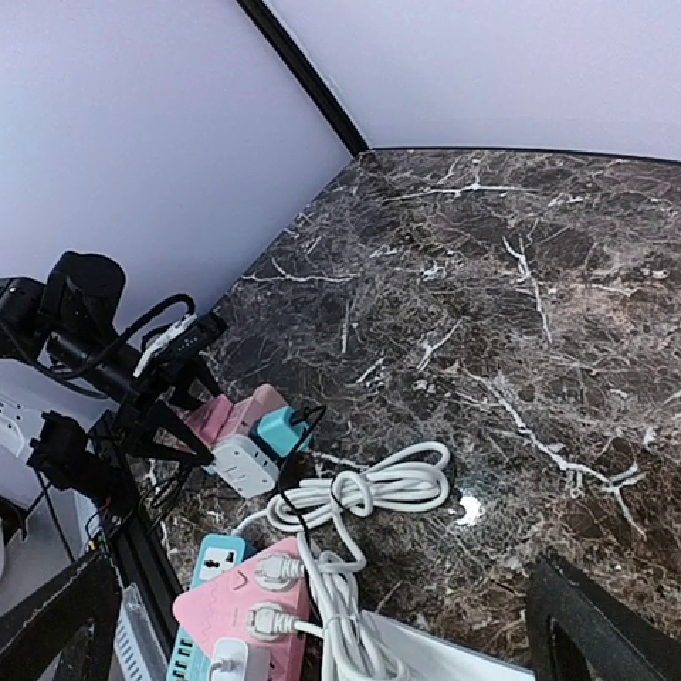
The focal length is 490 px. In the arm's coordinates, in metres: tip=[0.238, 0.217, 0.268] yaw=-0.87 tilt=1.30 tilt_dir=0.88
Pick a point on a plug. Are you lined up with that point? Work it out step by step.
Plug: at (277, 571)
Spot straight below the gripper: (542, 665)
Error right in the image ≈ -0.167 m
Error up in the image ≈ 0.091 m
Image right, in the arm's axes = (cos(yaw), sin(yaw)) = (cos(-0.87), sin(-0.87)) = (0.645, -0.764)
Image up, in the arm's axes = (-sin(yaw), cos(yaw)) = (0.764, 0.645)
Move = error right × image right + error up × image up = -0.167 × (0.645, -0.764) + 0.091 × (0.764, 0.645) = (-0.038, 0.186) m
Target = tip + move = (0.238, 0.217) + (-0.038, 0.186) = (0.200, 0.403) m
Length of the move = √((-0.038)² + 0.186²) = 0.190 m
Lined up (within 0.02 m)? 0.190 ≥ 0.02, so no
